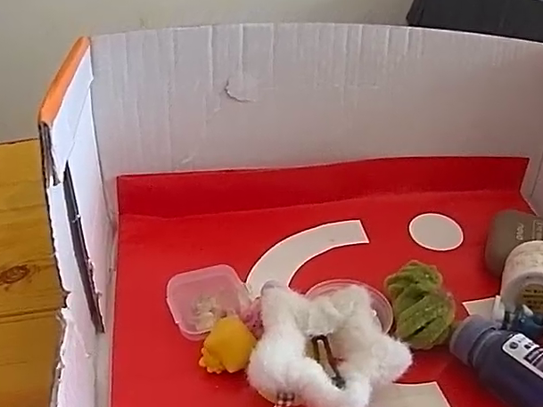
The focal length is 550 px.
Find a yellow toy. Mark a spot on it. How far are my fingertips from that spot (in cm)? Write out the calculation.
Where the fingertips would meet: at (290, 404), depth ≈ 13.1 cm
Yellow toy: at (227, 349), depth ≈ 21.6 cm
Ahead = object depth - fingertip depth = 21.6 - 13.1 = 8.5 cm
Right of the fingertips ≈ -2.5 cm
Down from the fingertips ≈ 0.0 cm
Distance = √(ahead² + right² + down²) = √(8.5² + (-2.5)² + 0.0²) = 8.9 cm
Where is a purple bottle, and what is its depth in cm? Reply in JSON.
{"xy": [510, 365], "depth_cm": 20.4}
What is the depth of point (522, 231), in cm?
28.3
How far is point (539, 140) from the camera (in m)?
0.324
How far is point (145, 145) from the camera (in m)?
0.280
